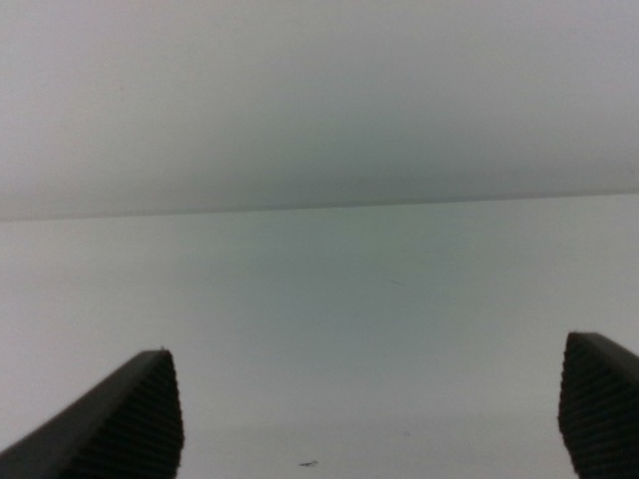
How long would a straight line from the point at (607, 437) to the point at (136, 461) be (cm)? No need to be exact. 8cm
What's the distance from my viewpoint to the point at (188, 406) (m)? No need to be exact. 0.38m
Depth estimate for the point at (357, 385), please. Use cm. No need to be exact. 38cm
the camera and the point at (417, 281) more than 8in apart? yes
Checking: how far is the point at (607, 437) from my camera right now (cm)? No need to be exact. 9cm
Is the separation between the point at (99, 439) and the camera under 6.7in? yes
